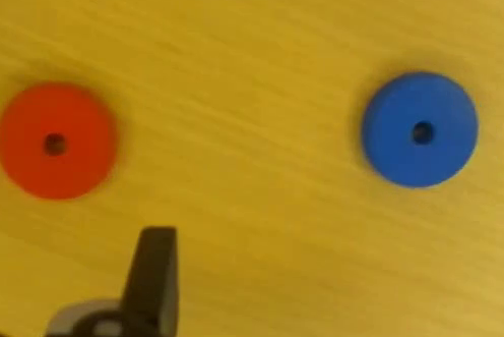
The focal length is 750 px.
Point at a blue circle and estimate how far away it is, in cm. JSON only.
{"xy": [419, 120], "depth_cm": 24.3}
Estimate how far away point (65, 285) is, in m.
0.257
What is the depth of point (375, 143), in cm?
24.4
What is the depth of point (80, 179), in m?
0.238
